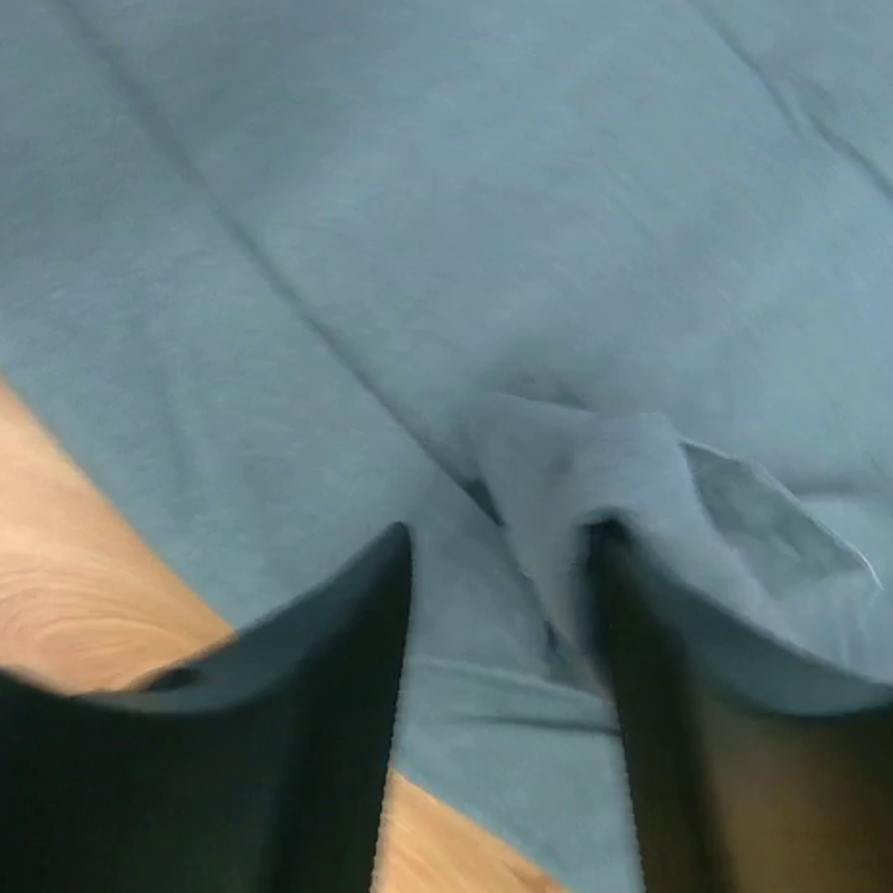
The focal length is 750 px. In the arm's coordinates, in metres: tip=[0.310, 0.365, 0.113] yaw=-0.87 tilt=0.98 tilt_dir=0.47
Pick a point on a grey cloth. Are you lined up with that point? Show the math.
Grey cloth: pixel (249, 226)
Going straight down, the gripper lands at: (416, 527)
Gap right in the image: about -0.050 m
Gap up in the image: about 0.089 m
Image right, in the arm's axes = (cos(yaw), sin(yaw)) = (cos(-0.87), sin(-0.87)) = (0.645, -0.764)
Image up, in the arm's axes = (-sin(yaw), cos(yaw)) = (0.764, 0.645)
Move = gap right * image right + gap up * image up = -0.050 * (0.645, -0.764) + 0.089 * (0.764, 0.645) = (0.036, 0.096) m
New position = tip + move = (0.310, 0.365) + (0.036, 0.096) = (0.346, 0.461) m
Length of the move = sqrt(0.036^2 + 0.096^2) = 0.103 m
Lined up (within 0.02 m)? 0.103 >= 0.02, so no
